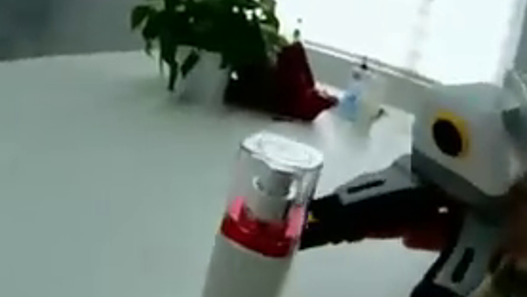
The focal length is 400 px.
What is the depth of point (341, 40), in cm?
220.1
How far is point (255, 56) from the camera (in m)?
0.870
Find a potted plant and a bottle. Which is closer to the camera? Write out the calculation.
Potted plant: pixel (212, 33), depth ≈ 85.9 cm
Bottle: pixel (274, 166), depth ≈ 18.3 cm
Comparison: 18.3 < 85.9
Closer to the camera: bottle
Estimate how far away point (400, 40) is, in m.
2.060
